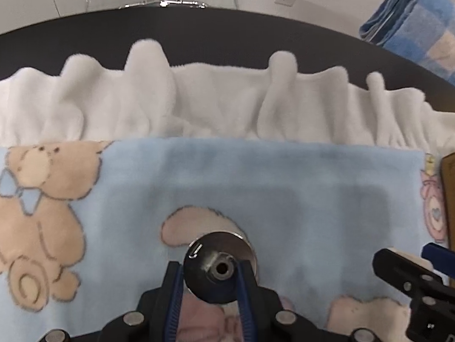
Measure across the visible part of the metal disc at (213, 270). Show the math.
Actual size ≈ 3.8 cm
Endpoints: (194, 294), (242, 237)
Size in pixels = √((242 − 194)² + (294 − 237)²) = 75 px
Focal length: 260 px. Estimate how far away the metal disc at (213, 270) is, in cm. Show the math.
Distance from the camera = focal length × actual size / size in pixels = 260 × 3.8 / 75 = 13.2 cm
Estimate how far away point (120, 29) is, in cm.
22.3
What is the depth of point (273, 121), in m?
0.200
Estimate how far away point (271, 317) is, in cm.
7.6
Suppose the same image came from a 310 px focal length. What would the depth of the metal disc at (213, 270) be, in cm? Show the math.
Distance from the camera = focal length × actual size / size in pixels = 310 × 3.8 / 75 = 15.7 cm
